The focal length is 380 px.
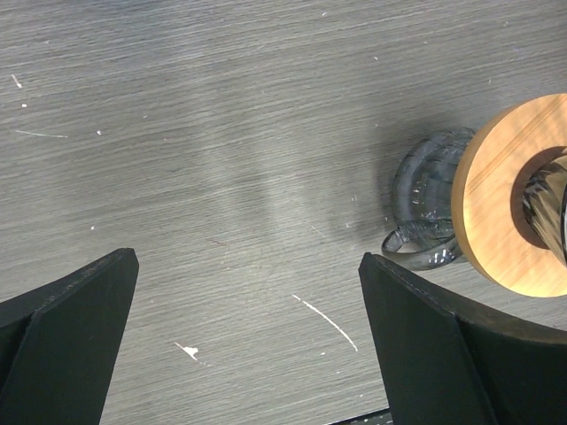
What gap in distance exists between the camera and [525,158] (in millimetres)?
229

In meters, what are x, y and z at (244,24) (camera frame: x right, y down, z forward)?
(-0.031, -0.144, 0.291)

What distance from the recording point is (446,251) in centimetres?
25.3

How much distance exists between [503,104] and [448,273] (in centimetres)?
15.2

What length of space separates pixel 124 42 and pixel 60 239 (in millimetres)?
157

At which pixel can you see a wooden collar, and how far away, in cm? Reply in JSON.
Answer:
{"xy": [497, 195], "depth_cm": 22.9}

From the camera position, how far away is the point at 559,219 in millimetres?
174

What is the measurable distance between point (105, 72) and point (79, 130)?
48mm

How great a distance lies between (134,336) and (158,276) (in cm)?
5.3

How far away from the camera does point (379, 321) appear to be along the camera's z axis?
12.9cm

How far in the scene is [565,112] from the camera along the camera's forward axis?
23.1cm

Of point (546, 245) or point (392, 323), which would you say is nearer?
point (392, 323)

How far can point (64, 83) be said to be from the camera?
0.269 m

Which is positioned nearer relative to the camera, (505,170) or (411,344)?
(411,344)

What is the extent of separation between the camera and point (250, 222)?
30.9 centimetres

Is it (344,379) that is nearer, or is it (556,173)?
(556,173)

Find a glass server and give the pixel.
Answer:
(426, 204)

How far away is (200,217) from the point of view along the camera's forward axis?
30.0 centimetres

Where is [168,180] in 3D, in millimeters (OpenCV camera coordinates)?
(-90, -25, 292)
